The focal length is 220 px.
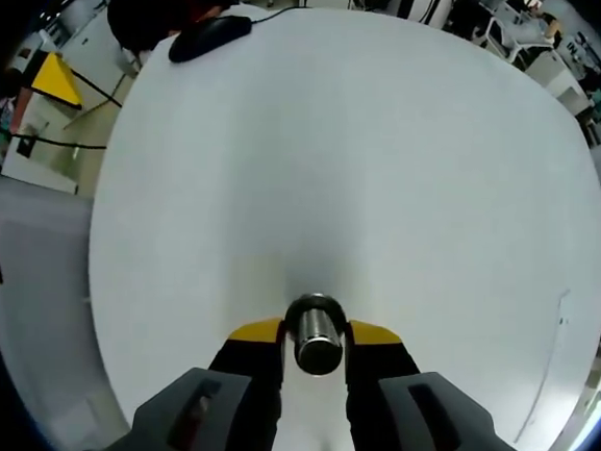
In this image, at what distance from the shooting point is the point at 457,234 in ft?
0.47

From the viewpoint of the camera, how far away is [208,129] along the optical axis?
0.16 metres

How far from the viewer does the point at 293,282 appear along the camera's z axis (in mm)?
140

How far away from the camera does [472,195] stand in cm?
14.8

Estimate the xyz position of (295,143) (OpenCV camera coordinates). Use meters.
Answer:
(-0.004, -0.062, 0.158)

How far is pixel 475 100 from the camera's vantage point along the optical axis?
16.9 centimetres

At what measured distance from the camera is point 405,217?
14.6 cm

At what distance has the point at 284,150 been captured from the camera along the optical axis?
157 millimetres

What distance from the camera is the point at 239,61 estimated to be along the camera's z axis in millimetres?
180

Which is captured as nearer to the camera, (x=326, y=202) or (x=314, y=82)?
(x=326, y=202)

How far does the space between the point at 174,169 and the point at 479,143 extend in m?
0.29

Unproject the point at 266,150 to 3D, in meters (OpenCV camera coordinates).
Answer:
(-0.026, -0.056, 0.158)

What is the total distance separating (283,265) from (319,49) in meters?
0.22

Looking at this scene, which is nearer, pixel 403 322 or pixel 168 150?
pixel 403 322

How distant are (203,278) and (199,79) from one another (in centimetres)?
19.7

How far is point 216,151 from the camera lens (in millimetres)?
159

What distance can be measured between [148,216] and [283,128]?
0.13 m

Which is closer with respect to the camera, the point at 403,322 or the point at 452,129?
the point at 403,322

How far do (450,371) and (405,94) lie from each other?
0.828 feet

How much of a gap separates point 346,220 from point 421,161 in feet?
0.27

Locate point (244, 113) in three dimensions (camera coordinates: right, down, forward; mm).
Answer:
(-48, -95, 165)
